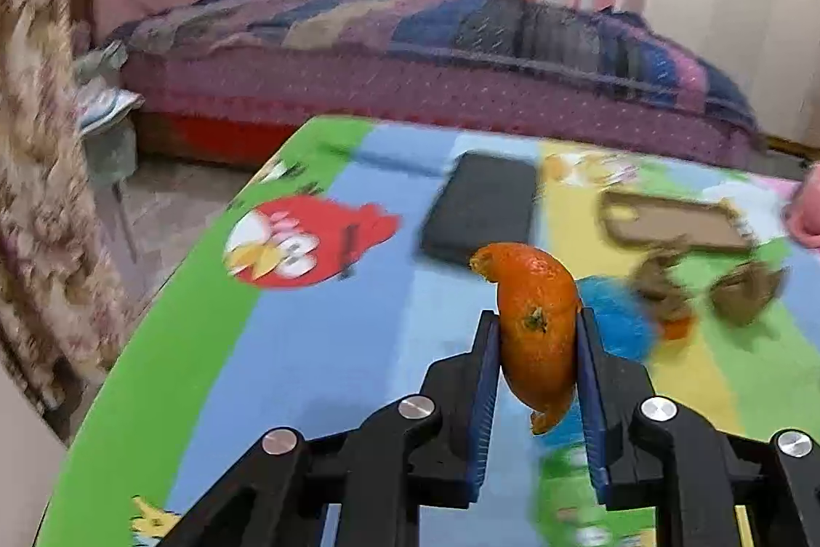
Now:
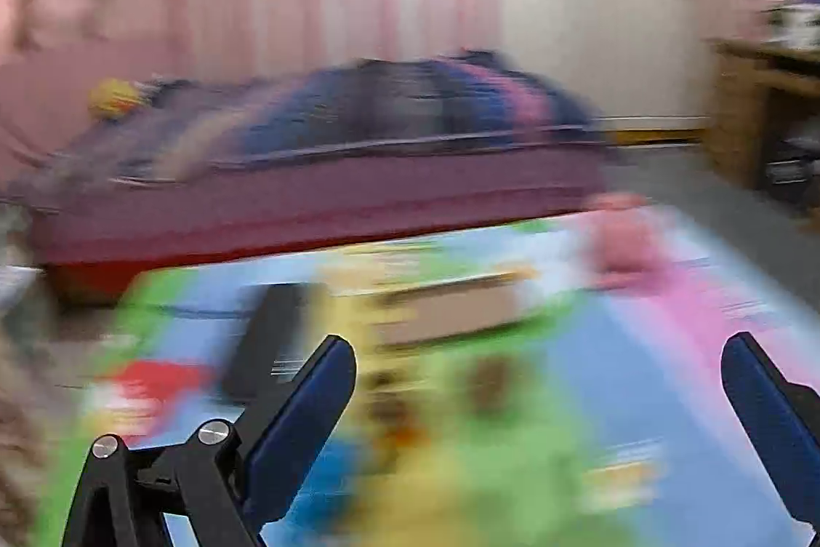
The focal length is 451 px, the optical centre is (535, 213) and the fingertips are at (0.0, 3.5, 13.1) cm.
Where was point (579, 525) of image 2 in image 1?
out of view
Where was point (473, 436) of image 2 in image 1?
[727, 337]
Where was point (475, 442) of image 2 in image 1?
[731, 343]
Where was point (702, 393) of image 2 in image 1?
out of view
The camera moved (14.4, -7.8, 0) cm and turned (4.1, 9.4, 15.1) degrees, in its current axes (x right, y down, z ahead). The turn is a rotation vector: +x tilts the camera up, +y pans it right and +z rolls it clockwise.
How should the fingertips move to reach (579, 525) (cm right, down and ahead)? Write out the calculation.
In image 1: out of view, so can't triangulate
Depth by eye ≈ 21.5 cm
Right of the camera ≈ 2.6 cm
Down from the camera ≈ 18.1 cm
Offset = (right, down, depth) − fingertips = (2.6, 18.1, 21.5) − (0.0, 3.5, 13.1) = (2.6, 14.6, 8.4) cm
Between the fingers? no
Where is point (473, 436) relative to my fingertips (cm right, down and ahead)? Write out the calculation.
In image 1: (727, 337)
Lens distortion: too large to triangulate
Depth by eye ≈ 28.0 cm
Right of the camera ≈ -4.3 cm
Down from the camera ≈ 15.3 cm
Offset = (right, down, depth) − fingertips = (-4.3, 15.3, 28.0) − (0.0, 3.5, 13.1) = (-4.3, 11.8, 14.9) cm
Between the fingers? no
